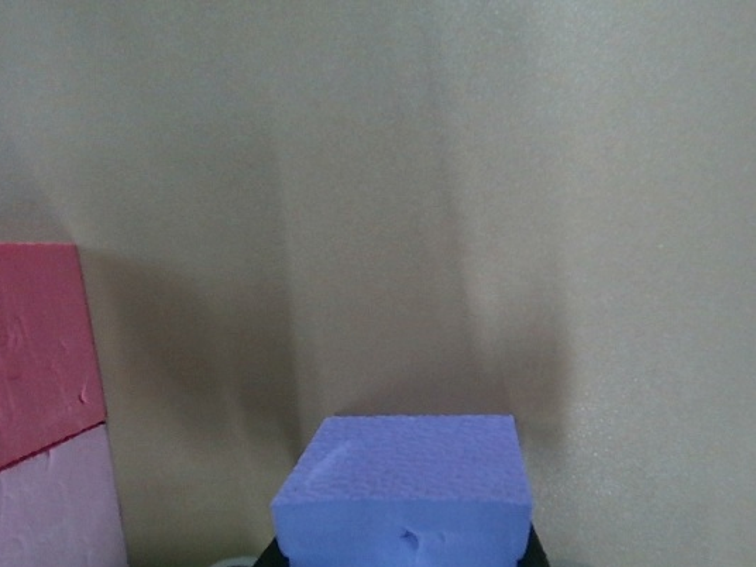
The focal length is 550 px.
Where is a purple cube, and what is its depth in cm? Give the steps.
Position in the image: (402, 543)
Edges: (281, 546), (525, 546)
Size in the image = 525 - 281 = 244 px
True size ≈ 5.6 cm
Distance = focal length · true size / size in the image = 550 · 5.6 / 244 = 12.6 cm
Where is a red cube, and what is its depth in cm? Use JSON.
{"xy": [31, 347], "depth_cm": 15.6}
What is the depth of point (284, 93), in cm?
16.3
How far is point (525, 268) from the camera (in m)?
0.17
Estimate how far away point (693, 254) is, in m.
0.16
